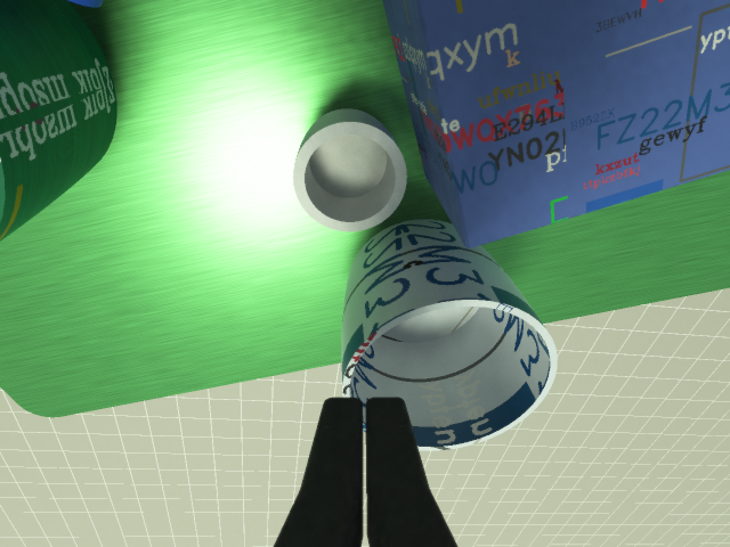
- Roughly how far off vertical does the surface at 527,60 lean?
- 90 degrees
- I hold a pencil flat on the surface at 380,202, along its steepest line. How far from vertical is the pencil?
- 2 degrees
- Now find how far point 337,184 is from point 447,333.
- 86 millimetres
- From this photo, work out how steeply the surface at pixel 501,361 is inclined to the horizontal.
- 88 degrees
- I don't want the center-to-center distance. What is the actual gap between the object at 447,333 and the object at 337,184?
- 12 millimetres
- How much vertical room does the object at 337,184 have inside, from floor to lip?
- 19 millimetres
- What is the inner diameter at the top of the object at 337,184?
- 28 millimetres
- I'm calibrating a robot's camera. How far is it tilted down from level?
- 57 degrees
